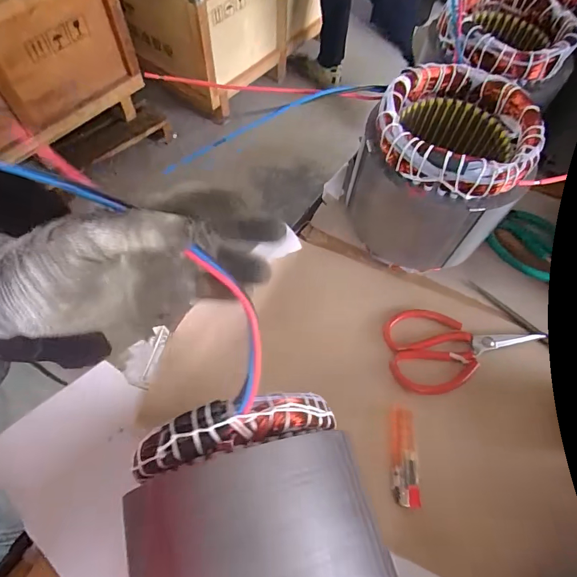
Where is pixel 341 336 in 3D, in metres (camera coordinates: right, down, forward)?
(0.055, 0.049, 0.426)

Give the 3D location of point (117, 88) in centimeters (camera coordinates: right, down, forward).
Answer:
(-58.2, -68.1, 140.0)

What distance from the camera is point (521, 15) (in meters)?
0.466

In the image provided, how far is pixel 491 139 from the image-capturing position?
1.312 ft

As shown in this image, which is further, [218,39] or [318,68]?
[318,68]

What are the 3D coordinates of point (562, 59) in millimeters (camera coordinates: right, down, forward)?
(275, -230, 413)

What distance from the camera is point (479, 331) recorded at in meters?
0.427

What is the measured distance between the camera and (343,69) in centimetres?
172.7

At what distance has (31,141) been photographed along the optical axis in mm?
1280

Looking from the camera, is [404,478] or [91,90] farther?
[91,90]

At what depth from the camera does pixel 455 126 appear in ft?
1.368

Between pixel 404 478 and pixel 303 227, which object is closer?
pixel 404 478

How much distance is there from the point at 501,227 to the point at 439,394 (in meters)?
0.214

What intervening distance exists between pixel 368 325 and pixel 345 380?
0.062 m

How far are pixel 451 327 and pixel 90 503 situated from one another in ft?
1.252

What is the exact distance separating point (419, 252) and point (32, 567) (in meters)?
0.435

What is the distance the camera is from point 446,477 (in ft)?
1.223

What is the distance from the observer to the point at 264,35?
5.039 feet

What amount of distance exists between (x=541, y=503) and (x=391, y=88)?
0.392 metres

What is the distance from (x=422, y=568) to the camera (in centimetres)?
33.2

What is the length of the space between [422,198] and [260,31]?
1458mm

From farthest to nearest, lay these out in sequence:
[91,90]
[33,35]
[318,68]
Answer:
[318,68]
[91,90]
[33,35]

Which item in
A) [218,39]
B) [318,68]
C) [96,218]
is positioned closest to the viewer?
[96,218]
